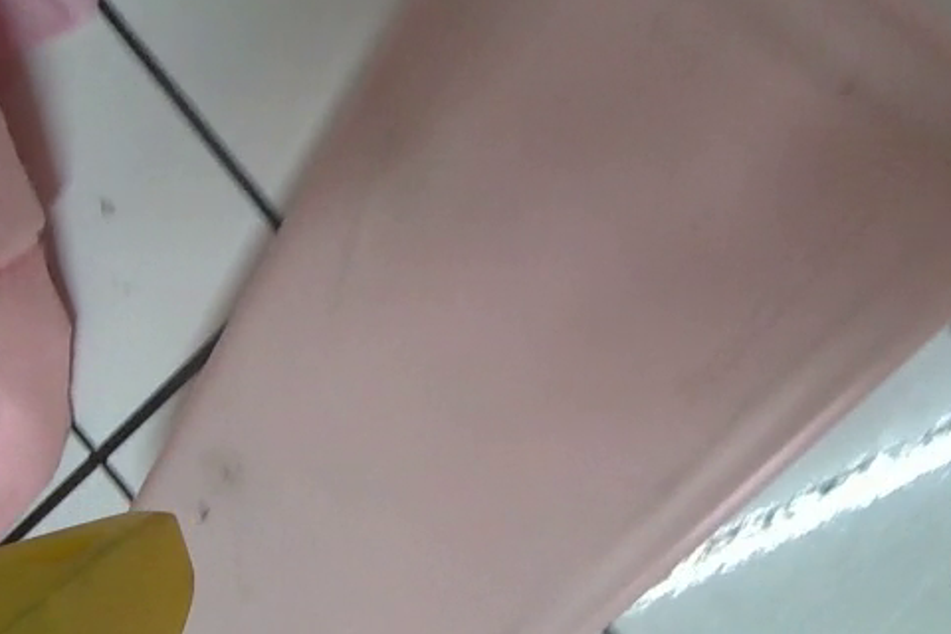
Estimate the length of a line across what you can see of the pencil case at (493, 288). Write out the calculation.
True span: about 11.1 cm
Endpoints: (316, 147), (750, 492)
Span in the image = sqrt((750 - 316)^2 + (492 - 147)^2) = 554 px
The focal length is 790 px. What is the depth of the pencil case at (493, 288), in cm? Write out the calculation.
Distance from the camera = focal length * true span / span in the image = 790 * 11.1 / 554 = 15.8 cm
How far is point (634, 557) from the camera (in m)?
0.17
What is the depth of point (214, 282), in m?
0.18
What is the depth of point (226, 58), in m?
0.16
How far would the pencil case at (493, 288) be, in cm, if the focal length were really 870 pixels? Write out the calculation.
Distance from the camera = focal length * true span / span in the image = 870 * 11.1 / 554 = 17.4 cm
